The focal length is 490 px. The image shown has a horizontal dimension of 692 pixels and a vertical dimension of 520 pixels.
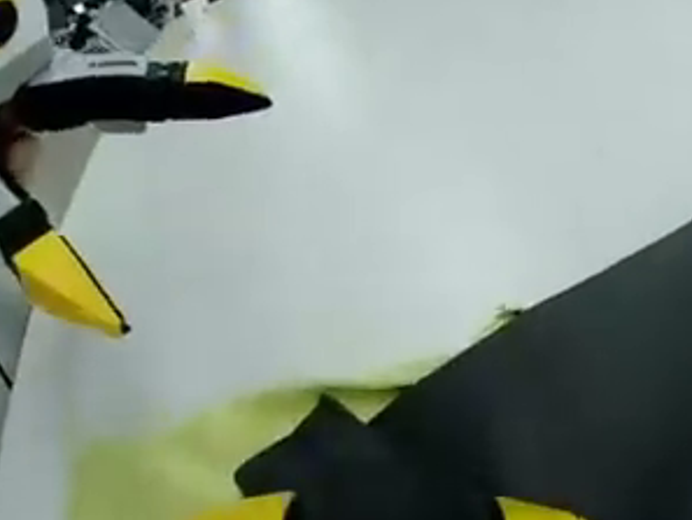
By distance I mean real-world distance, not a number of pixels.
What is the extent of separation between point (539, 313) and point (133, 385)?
20.5 cm

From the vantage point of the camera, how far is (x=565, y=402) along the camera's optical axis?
0.523 feet

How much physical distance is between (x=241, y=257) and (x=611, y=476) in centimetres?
23.2

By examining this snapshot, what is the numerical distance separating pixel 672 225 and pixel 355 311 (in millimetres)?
169

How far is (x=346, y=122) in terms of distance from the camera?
1.291 feet

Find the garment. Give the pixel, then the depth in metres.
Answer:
[637, 423], 0.143 metres

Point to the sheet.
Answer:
[159,481]

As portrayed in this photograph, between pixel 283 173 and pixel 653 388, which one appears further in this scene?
pixel 283 173

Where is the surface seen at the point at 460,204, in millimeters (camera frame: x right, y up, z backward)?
(64, 32, -272)

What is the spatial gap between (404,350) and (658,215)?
152 mm

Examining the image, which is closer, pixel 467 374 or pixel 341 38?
pixel 467 374

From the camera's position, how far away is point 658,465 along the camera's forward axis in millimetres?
130

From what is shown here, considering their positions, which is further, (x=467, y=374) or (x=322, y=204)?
(x=322, y=204)

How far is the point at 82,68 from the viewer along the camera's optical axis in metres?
0.212

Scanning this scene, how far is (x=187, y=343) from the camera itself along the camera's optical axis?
0.252 m

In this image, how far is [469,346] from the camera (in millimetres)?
191

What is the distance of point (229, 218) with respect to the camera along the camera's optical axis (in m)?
0.333

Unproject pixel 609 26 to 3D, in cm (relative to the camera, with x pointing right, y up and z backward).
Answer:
(27.5, 25.3, -42.6)

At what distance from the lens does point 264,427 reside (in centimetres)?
19.9
